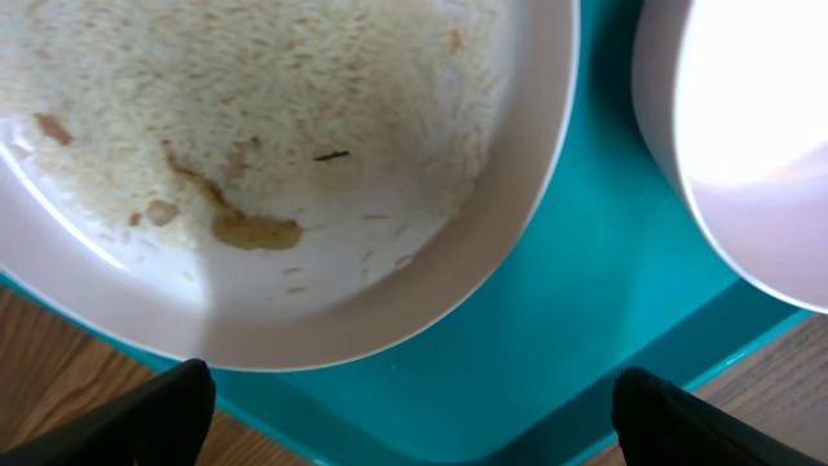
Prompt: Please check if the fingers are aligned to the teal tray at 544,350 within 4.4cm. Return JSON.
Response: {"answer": false}

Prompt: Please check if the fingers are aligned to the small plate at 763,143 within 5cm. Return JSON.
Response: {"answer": false}

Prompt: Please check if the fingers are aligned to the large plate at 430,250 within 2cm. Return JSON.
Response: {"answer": true}

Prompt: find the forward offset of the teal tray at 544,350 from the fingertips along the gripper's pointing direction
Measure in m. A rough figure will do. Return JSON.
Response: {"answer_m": 0.06}

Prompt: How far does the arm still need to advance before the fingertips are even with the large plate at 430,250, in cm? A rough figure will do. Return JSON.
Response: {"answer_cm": 6}

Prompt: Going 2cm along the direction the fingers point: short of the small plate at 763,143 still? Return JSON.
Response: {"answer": true}

